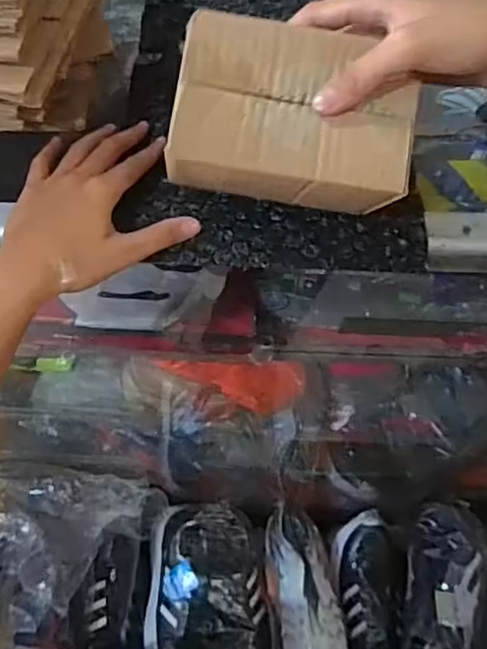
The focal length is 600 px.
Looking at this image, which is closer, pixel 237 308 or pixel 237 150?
pixel 237 150

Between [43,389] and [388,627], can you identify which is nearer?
[43,389]

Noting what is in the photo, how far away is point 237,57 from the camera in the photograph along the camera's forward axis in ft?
1.021

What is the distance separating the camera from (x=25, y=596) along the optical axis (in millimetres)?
885

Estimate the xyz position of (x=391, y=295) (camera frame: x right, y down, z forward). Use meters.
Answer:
(0.127, -0.029, 0.542)

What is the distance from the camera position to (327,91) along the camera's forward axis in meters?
0.314

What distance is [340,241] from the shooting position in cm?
41.2

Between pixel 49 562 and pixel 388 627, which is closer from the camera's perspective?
pixel 49 562

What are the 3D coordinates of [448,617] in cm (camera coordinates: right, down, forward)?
(28.3, 40.2, 96.7)

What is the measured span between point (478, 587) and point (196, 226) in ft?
2.735

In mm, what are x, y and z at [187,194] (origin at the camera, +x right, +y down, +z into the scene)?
(-40, -94, 420)

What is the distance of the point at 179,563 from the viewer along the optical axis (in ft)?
3.383

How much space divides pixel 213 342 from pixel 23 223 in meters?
0.230

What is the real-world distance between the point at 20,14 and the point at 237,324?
0.312 m

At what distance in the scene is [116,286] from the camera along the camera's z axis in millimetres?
547

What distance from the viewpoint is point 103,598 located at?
97.6cm

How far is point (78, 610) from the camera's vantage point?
0.920m

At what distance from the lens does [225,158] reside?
315 mm

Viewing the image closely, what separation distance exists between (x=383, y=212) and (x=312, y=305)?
0.144m

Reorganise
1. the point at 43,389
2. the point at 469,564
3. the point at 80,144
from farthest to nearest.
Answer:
the point at 469,564 → the point at 43,389 → the point at 80,144

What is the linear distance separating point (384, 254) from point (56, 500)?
66.5 cm

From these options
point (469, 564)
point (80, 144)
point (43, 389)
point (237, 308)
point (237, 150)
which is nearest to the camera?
point (237, 150)

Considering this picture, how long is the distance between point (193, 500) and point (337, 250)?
2.601 feet
